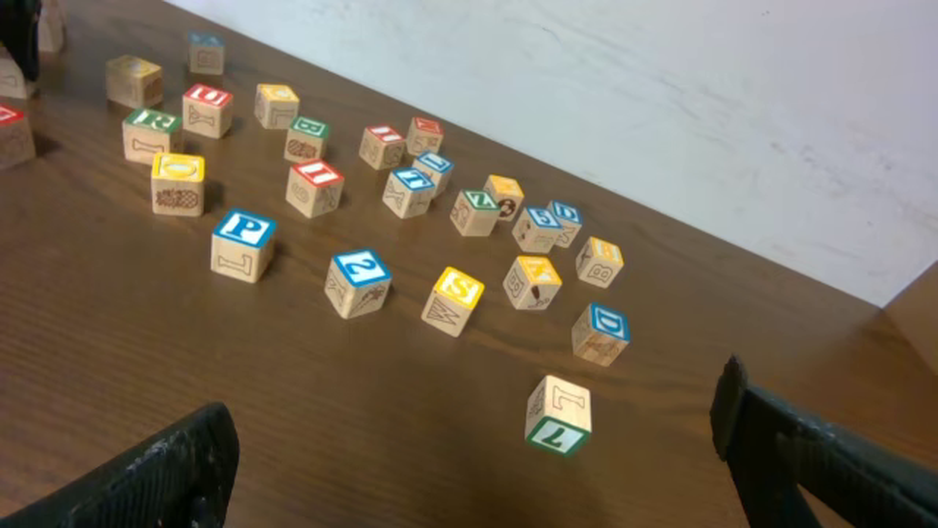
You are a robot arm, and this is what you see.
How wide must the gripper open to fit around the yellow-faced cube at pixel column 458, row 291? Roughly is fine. Roughly 3 centimetres.
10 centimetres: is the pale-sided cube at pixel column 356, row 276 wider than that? no
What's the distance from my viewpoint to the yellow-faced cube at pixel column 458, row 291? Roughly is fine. 32 centimetres, roughly.
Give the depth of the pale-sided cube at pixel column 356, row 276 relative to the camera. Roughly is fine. Maybe 30 centimetres.
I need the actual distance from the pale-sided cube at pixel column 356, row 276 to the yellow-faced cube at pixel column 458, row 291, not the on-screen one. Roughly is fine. That's roughly 7 centimetres.
